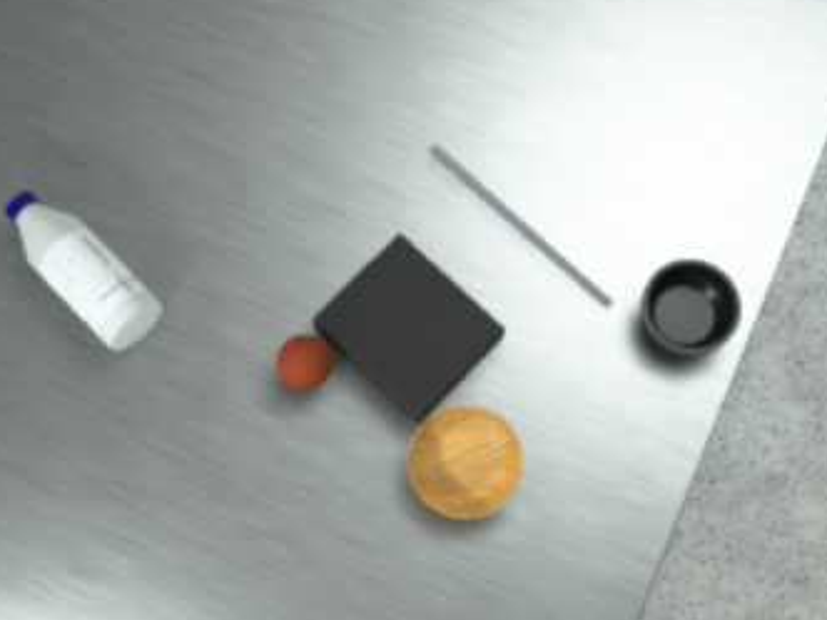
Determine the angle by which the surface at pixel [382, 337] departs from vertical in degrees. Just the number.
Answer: 90
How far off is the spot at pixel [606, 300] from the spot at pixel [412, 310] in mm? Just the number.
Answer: 171
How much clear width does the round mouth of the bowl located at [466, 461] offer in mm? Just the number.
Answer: 92
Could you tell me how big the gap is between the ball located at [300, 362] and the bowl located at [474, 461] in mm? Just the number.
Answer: 87
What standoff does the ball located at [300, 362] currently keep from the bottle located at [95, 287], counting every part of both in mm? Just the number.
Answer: 107
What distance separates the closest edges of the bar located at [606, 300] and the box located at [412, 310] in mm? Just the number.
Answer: 81
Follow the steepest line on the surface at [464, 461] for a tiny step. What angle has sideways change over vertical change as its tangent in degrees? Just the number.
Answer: 90
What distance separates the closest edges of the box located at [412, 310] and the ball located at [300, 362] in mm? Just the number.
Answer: 7
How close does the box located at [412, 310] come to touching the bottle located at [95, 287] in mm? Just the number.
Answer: 127
